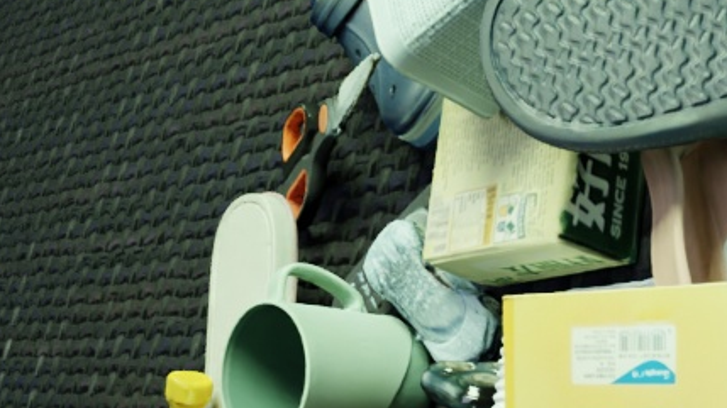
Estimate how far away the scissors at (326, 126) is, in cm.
99.9
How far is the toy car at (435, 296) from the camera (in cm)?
91.5
